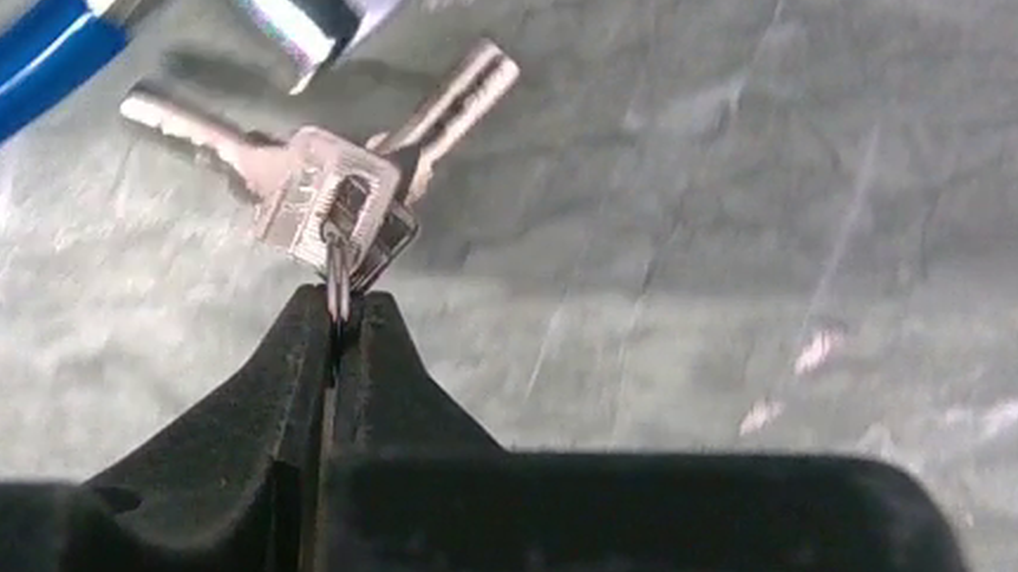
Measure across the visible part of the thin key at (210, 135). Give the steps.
Physical size: about 2.8 cm
Opposite edges: (135, 86), (287, 185)
Size in the image = sqrt((287 - 135)^2 + (185 - 86)^2) = 181 px
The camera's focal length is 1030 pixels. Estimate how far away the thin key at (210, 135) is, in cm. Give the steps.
Depth = focal length * physical size / size in the image = 1030 * 2.8 / 181 = 15.9 cm
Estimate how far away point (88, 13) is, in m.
0.14
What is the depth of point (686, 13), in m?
0.14
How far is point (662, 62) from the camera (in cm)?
14.6
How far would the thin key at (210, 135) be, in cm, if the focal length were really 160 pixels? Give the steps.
Depth = focal length * physical size / size in the image = 160 * 2.8 / 181 = 2.5 cm
